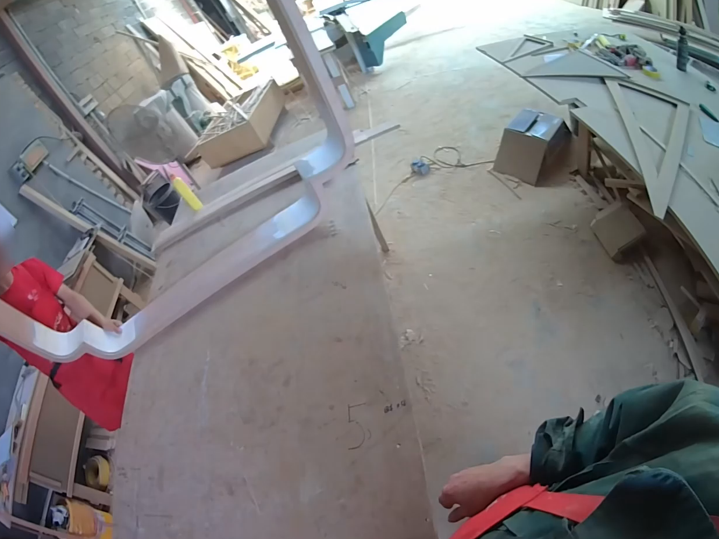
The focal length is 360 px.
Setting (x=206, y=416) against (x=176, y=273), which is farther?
(x=176, y=273)

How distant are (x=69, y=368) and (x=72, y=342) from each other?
0.774 ft

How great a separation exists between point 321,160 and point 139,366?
3.213 feet

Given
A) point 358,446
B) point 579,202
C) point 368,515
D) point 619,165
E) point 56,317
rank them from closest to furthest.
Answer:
point 368,515, point 358,446, point 56,317, point 619,165, point 579,202

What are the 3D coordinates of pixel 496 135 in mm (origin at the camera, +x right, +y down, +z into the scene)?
(1043, -1019, 2442)

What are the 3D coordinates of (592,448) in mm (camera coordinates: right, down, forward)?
(292, 215, 331)

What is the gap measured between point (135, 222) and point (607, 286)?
12.586 ft

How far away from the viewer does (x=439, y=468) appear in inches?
51.32

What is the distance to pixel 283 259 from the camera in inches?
45.62

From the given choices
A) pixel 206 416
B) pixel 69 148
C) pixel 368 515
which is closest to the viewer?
pixel 368 515

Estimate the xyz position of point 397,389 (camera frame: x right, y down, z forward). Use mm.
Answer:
(86, 264, 759)

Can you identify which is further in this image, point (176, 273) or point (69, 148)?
point (69, 148)

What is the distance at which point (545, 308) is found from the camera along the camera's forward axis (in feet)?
5.083

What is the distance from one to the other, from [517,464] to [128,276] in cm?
339.2

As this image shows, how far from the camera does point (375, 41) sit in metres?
3.895

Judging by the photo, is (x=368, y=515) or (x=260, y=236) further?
(x=260, y=236)

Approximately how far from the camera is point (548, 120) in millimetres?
2160

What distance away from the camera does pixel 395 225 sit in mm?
2211

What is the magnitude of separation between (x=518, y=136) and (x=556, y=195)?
0.488 m

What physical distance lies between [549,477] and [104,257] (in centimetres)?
320.2

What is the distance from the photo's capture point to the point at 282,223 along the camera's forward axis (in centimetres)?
119.8

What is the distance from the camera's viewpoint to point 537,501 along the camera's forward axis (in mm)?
251

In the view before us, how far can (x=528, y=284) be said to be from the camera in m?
1.666
